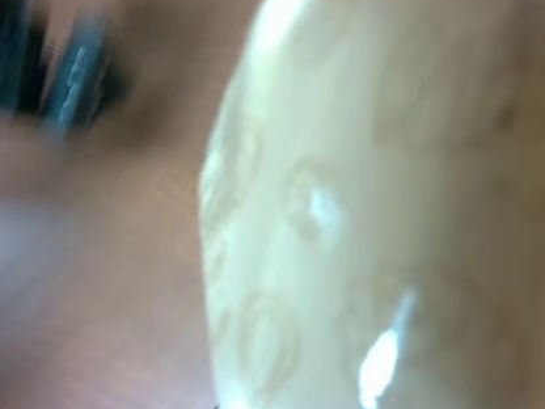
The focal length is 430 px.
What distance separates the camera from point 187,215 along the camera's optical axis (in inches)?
13.78

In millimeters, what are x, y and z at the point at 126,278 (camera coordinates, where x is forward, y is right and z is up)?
(372, -122, -62)

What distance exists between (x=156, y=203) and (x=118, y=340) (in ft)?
0.39

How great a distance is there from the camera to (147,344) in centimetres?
36.0

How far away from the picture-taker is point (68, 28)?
417mm

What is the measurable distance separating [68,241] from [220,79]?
0.667 ft

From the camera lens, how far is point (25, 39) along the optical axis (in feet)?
0.79

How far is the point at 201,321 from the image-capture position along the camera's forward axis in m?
0.34

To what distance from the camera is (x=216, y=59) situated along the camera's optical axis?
0.35 metres

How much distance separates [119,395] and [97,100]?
247mm

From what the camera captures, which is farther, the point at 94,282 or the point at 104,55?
the point at 94,282

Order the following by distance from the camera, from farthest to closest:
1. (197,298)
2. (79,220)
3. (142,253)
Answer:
(79,220)
(142,253)
(197,298)

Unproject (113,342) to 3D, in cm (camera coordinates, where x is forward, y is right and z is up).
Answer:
(37.5, -13.3, -11.7)

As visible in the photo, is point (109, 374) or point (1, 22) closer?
point (1, 22)

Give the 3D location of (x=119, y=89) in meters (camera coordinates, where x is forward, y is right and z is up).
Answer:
(0.293, -0.101, 0.077)

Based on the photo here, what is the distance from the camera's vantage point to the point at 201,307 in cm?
34.0

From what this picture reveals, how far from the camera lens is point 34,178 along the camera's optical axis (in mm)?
423

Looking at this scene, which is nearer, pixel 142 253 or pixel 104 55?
pixel 104 55

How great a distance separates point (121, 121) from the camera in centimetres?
38.4

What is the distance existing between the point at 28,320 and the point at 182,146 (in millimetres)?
227

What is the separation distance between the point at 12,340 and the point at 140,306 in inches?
6.10

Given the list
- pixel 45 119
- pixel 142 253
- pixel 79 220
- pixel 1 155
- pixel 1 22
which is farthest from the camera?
pixel 1 155

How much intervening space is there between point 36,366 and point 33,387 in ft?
0.06
